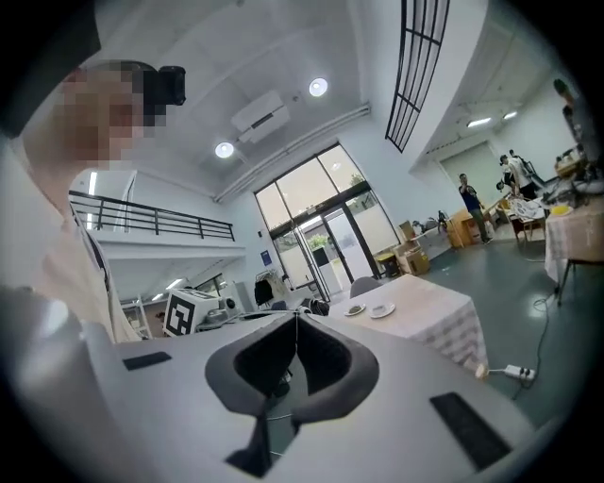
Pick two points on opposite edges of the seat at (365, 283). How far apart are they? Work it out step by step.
Physical size ≈ 28.7 cm
Edges: (350, 290), (375, 280)
Size in pixels = √((375 − 350)² + (290 − 280)²) = 27 px
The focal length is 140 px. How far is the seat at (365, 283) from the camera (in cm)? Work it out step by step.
Depth = focal length × physical size / size in pixels = 140 × 28.7 / 27 = 148.8 cm
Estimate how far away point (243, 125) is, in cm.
290.9
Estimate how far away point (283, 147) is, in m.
3.792
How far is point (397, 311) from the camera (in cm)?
58.9
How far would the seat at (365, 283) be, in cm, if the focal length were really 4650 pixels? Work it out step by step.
Depth = focal length × physical size / size in pixels = 4650 × 28.7 / 27 = 4942.8 cm
